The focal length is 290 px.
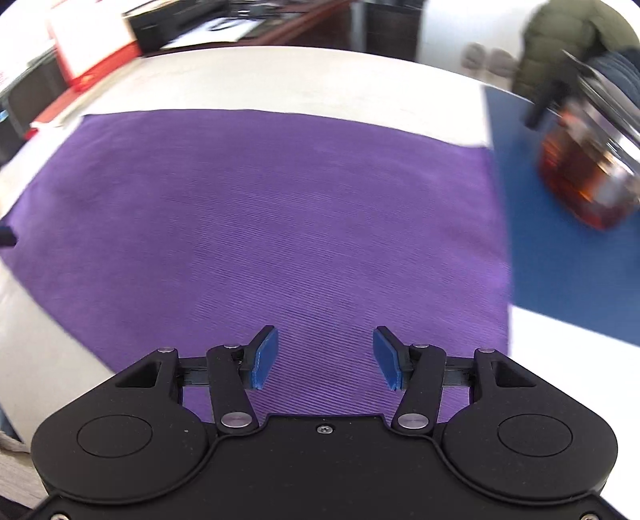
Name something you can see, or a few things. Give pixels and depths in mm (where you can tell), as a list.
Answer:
- glass teapot (588, 172)
- blue mat (560, 240): 200 mm

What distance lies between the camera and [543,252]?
19.5cm

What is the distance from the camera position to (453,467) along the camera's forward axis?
4.2 cm

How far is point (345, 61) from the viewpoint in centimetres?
37.8

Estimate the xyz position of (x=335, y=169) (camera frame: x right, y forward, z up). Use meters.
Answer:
(0.010, 0.239, 0.076)

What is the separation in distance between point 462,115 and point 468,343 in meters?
0.268

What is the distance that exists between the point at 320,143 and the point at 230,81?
217 mm

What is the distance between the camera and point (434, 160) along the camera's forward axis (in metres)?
0.247

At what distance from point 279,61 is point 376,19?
4.144ft

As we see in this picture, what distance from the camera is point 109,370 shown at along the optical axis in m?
0.155

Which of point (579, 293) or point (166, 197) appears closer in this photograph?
point (579, 293)

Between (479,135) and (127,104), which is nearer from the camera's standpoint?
(479,135)

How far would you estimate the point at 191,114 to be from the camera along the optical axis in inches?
12.07

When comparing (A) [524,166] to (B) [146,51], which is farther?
(B) [146,51]

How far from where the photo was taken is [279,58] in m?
0.393

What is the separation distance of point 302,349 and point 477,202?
17.8 cm

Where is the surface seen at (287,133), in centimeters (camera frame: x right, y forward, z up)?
(-3.5, 26.9, 12.4)

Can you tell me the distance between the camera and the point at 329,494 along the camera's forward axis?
38 millimetres
